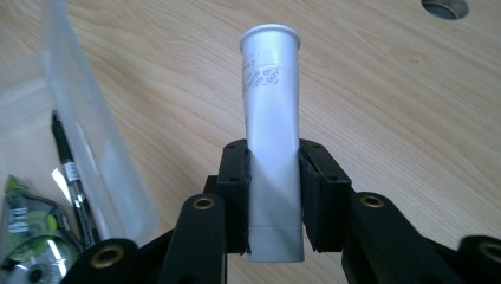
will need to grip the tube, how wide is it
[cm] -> 1.9 cm
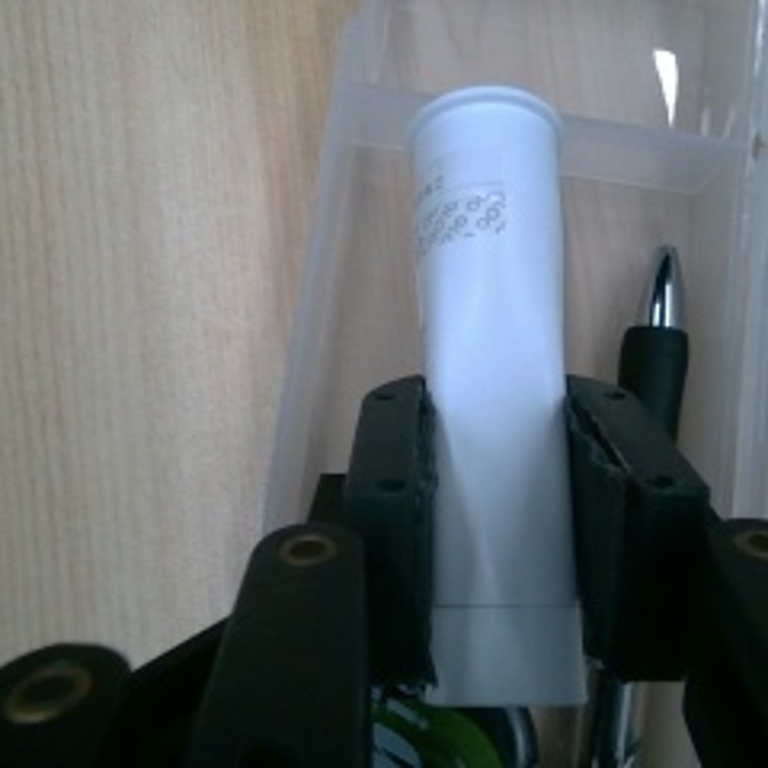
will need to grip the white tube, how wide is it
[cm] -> 1.8 cm
